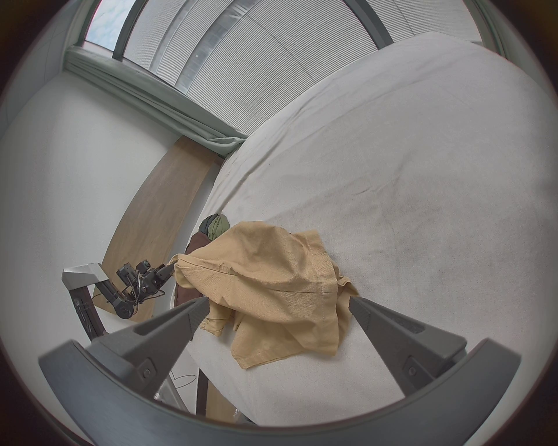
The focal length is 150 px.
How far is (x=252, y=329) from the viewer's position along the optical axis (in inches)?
8.86

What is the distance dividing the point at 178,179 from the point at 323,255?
1246mm

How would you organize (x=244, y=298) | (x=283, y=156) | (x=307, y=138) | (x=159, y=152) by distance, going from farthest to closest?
(x=159, y=152) → (x=283, y=156) → (x=307, y=138) → (x=244, y=298)

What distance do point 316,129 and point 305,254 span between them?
0.43m

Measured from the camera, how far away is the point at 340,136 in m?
0.33

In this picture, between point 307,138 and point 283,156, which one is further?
point 283,156

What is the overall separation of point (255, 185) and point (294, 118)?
40.5 centimetres

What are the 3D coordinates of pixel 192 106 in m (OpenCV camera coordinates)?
(-0.671, -0.912, 0.883)

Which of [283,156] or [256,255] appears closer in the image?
[256,255]

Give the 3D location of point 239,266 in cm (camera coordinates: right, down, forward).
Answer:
(-6.6, 7.2, 24.5)

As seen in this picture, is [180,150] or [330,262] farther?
[180,150]

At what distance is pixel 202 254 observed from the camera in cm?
32.9

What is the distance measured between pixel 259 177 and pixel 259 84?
0.87m

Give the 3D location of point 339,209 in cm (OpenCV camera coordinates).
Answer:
(10.4, -2.3, 24.8)

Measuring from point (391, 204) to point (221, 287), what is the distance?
31.1 centimetres

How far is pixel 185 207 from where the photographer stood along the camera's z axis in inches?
39.77

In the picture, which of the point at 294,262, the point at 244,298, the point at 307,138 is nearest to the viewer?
the point at 294,262

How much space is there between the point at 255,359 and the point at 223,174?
3.615 feet

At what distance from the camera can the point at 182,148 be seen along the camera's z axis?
1.09m

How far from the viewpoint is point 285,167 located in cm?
44.9

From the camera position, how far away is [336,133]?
34.4cm

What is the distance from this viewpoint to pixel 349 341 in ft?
0.48

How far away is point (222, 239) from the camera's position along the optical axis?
344mm
